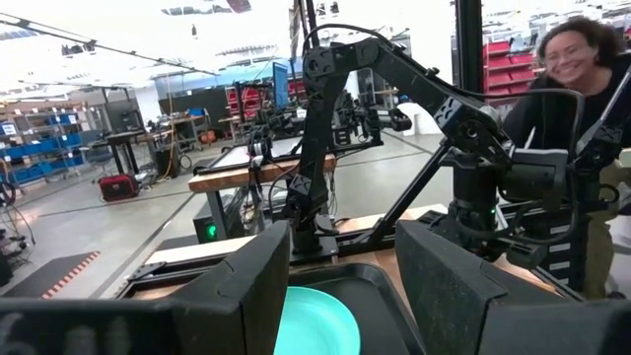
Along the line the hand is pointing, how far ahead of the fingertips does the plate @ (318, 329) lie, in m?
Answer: That'd be 0.255 m.
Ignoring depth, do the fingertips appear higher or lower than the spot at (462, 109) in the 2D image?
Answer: The fingertips are lower in the 2D image.
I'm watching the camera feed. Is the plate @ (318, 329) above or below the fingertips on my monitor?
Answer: In the camera image, the plate @ (318, 329) is below the fingertips.
